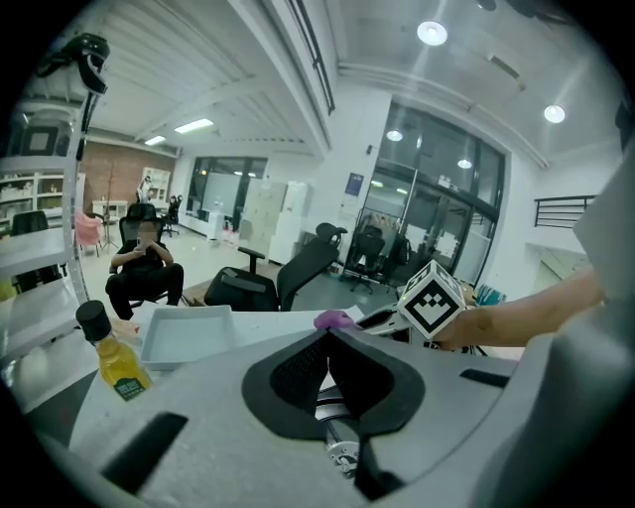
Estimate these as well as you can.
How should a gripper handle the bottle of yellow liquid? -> Grip it firmly around the body and keep it upright so that it doesn't tip or spill.
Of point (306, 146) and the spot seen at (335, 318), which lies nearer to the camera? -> The spot seen at (335, 318).
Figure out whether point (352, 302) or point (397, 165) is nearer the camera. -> Point (352, 302).
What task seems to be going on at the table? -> Handling objects on a table with grippers
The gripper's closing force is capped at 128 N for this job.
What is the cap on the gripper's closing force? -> 128 N
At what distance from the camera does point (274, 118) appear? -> 204 centimeters.
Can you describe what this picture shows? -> A wide-angle view over a gripper's dark jaws shows a white table with a bottle of yellow liquid, a shallow pale tray and a purple item, while an arm reaches in near a cube with a black-and-white marker and a person in black sits in the office behind.
